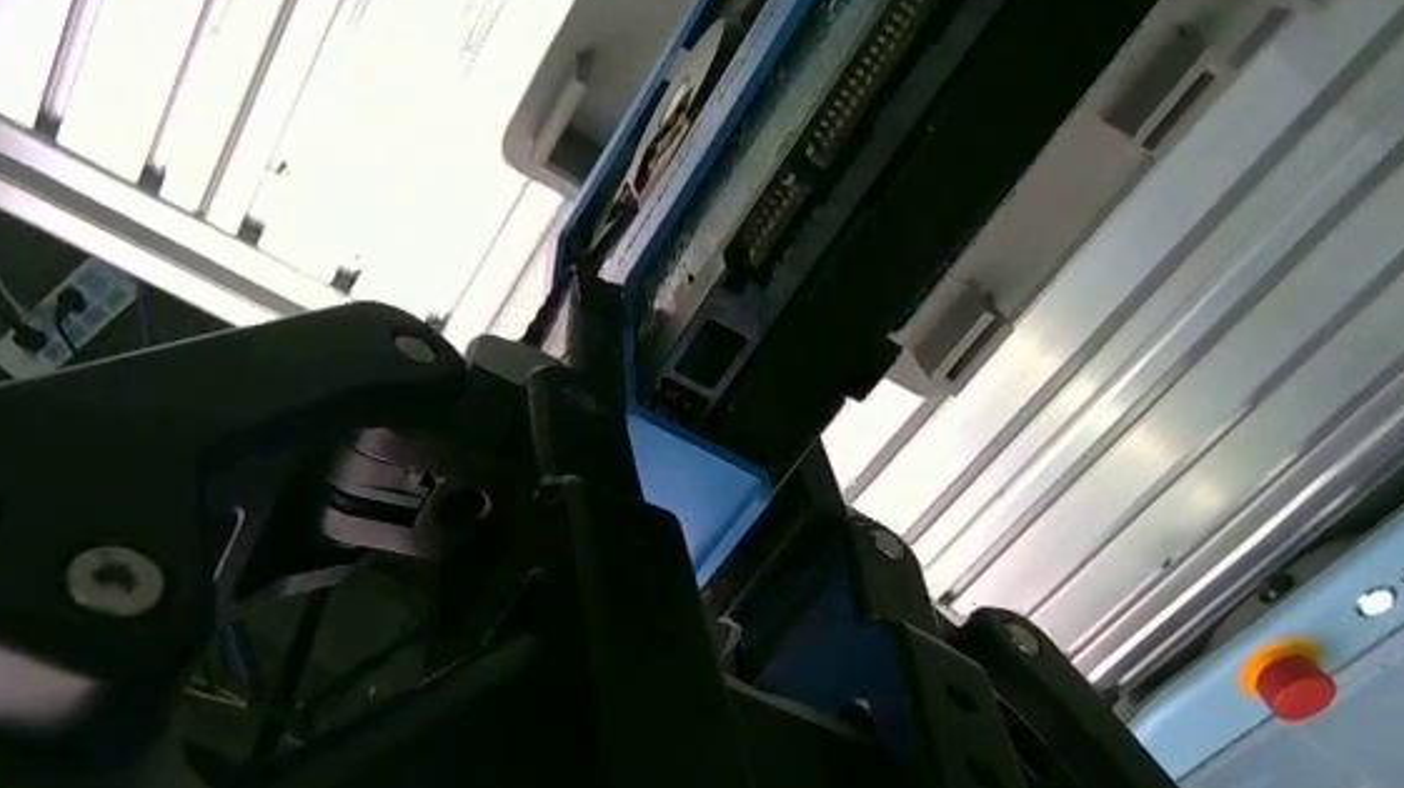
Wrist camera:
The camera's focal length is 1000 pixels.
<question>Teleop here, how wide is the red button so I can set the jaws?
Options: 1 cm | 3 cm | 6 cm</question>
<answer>3 cm</answer>
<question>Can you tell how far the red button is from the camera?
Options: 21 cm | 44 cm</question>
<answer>44 cm</answer>
